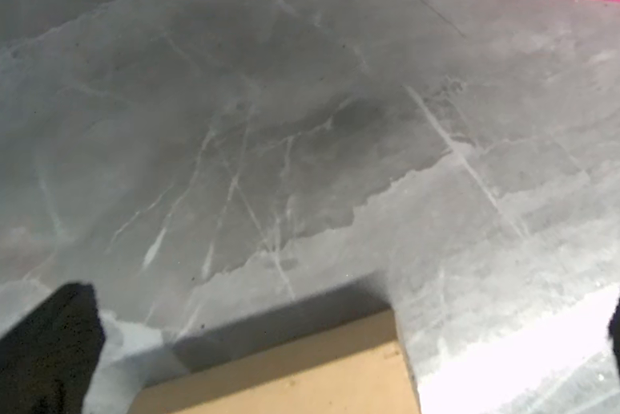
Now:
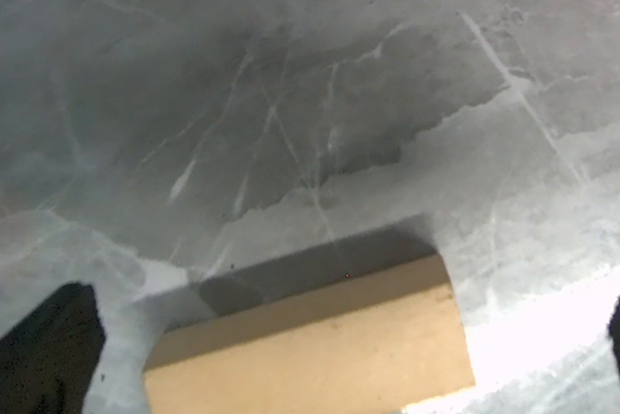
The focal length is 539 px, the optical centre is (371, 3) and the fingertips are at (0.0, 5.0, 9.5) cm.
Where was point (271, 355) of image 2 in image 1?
[236, 411]
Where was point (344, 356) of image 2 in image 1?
[301, 410]
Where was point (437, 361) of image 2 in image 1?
[388, 412]
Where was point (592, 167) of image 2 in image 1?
[532, 223]
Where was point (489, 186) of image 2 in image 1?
[436, 244]
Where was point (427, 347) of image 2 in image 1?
[378, 399]
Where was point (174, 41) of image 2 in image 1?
[142, 121]
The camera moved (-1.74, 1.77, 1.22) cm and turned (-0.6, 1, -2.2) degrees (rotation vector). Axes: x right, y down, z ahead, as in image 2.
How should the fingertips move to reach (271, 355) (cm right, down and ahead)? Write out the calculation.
In image 1: (236, 411)
Lens distortion: small
With the camera's turn undone = (236, 411) rotated by (0.6, -1, 2.2) degrees = (212, 398)
Disparity in x = 212 - 271 = -59 px
Pixels from centre = 212 - 371 = -159 px
Depth = (focal length * move right - pixels from centre * move ahead) / disparity = (539 * (-1.74) - (-159) * 1.22) / (-59) = (-937.86 - (-193.98)) / (-59) = -743.88 / (-59) = 12.6 cm
Right of the camera: about -2.3 cm
Down from the camera: about 7.7 cm
From the fingertips = (right, down, depth) - fingertips = (-2.3, 7.7, 12.6) - (0.0, 5.0, 9.5) = (-2.3, 2.7, 3.1) cm
Between the fingers? no
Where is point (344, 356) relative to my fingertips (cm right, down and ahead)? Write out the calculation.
In image 1: (301, 410)
Lens distortion: small
With the camera's turn undone = (301, 410) rotated by (0.6, -1, 2.2) degrees = (277, 399)
Disparity in x = 277 - 344 = -67 px
Pixels from centre = 277 - 371 = -94 px
Depth = (focal length * move right - pixels from centre * move ahead) / disparity = (539 * (-1.74) - (-94) * 1.22) / (-67) = (-937.86 - (-114.68)) / (-67) = -823.18 / (-67) = 12.3 cm
Right of the camera: about -0.6 cm
Down from the camera: about 7.5 cm
From the fingertips = (right, down, depth) - fingertips = (-0.6, 7.5, 12.3) - (0.0, 5.0, 9.5) = (-0.6, 2.5, 2.8) cm
Between the fingers? no
